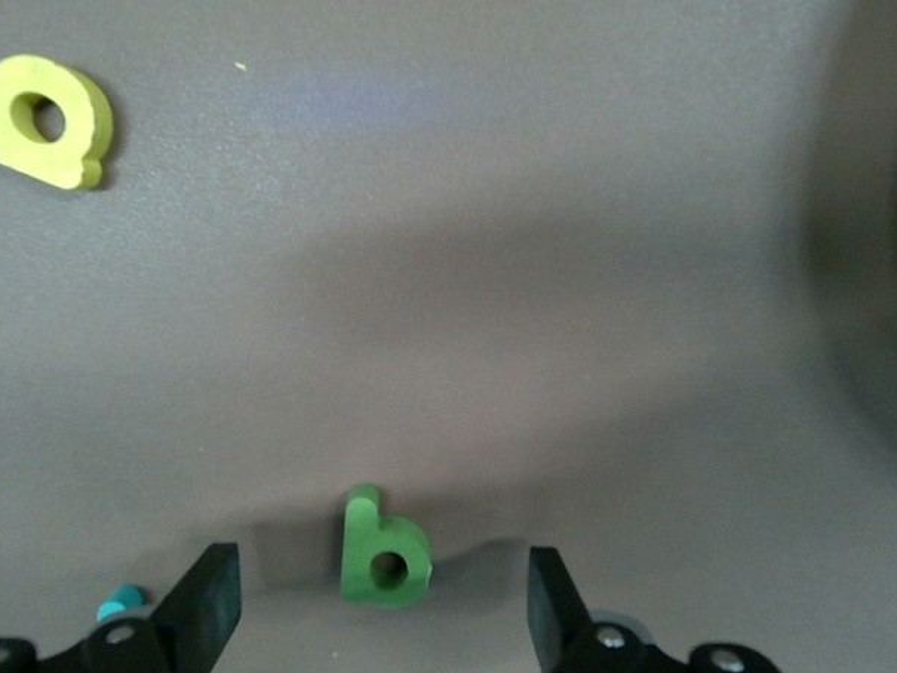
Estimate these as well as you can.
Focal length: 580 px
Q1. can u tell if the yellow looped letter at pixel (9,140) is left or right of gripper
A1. Left.

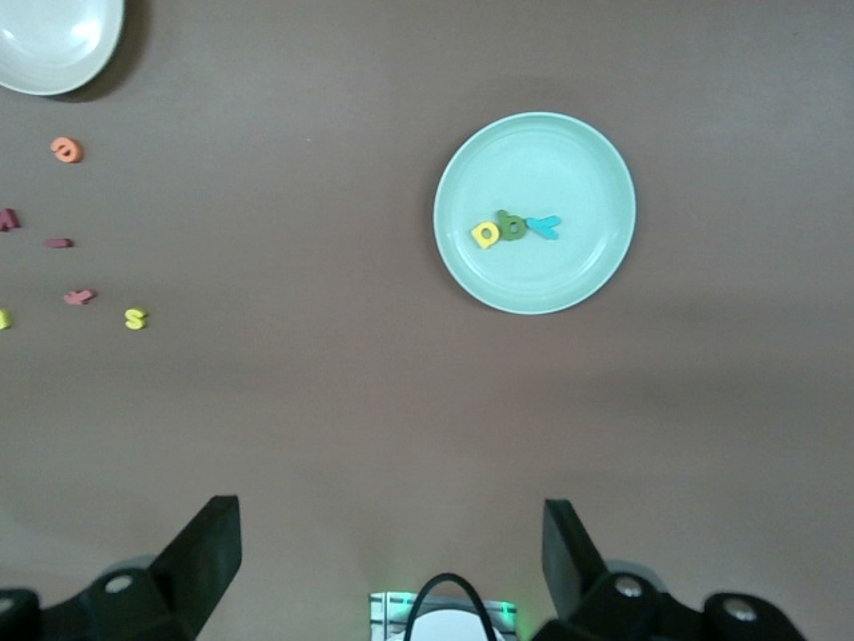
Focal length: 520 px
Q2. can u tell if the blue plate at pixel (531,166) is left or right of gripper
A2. Right.

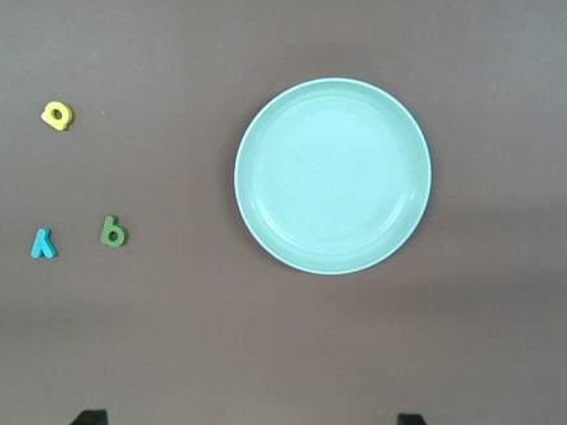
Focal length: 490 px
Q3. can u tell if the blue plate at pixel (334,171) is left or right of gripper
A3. Right.

